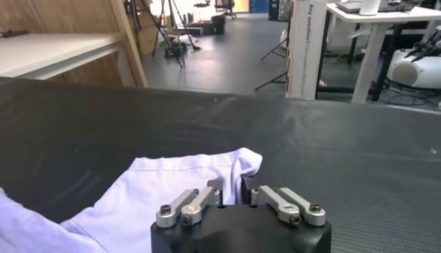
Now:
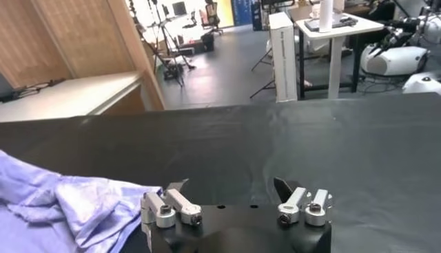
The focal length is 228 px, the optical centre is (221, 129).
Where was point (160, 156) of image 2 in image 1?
[52, 174]
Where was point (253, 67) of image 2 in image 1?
[263, 57]
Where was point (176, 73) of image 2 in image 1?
[178, 52]
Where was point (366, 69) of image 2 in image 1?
[390, 76]
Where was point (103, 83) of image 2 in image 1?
[67, 42]
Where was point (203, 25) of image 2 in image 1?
[216, 6]
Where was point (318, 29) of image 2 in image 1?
[358, 11]
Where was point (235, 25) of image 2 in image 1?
[250, 11]
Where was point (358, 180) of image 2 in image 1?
out of view
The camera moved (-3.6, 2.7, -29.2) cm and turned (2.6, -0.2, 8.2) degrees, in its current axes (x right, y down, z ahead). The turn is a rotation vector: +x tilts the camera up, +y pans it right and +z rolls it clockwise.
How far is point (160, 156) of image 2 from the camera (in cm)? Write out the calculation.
In image 1: (52, 174)
Lens distortion: small
With the camera's turn undone = (52, 174) rotated by (-2.6, 0.2, -8.2) degrees = (60, 209)
Disparity in x = 60 - 160 = -100 px
Pixels from centre = 60 - 221 = -161 px
Depth = (focal length · move right - pixels from centre · move ahead) / disparity = (228 · (-3.6) - (-161) · (-29.2)) / (-100) = (-820.8 - 4701.2) / (-100) = -5522 / (-100) = 55.2 cm
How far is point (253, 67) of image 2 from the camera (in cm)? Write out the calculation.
In image 1: (263, 57)
Lens distortion: small
With the camera's turn undone = (263, 57) rotated by (-2.6, 0.2, -8.2) degrees = (253, 63)
Disparity in y = 63 - 67 = -4 px, too small to triangulate
Depth ≈ 346.6 cm
